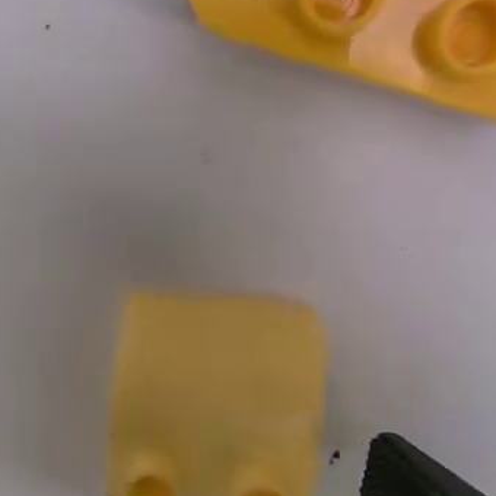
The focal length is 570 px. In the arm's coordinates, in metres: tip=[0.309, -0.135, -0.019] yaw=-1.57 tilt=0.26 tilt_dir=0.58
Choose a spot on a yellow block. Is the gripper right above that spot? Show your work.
Yellow block: pixel (213, 420)
Going straight down, the gripper lands at: (168, 470)
Gap right in the image ≈ 0.008 m
Gap up in the image ≈ 0.013 m
Image right, in the arm's axes = (cos(yaw), sin(yaw)) = (cos(-1.57), sin(-1.57)) = (0.001, -1.000)
Image up, in the arm's axes = (-sin(yaw), cos(yaw)) = (1.000, 0.001)
Move = gap right * image right + gap up * image up = 0.008 * (0.001, -1.000) + 0.013 * (1.000, 0.001) = (0.013, -0.008) m
New position = tip + move = (0.309, -0.135) + (0.013, -0.008) = (0.322, -0.143) m
Length of the move = sqrt(0.013^2 + (-0.008)^2) = 0.015 m
Lined up (within 0.02 m)? 0.015 < 0.02, so yes
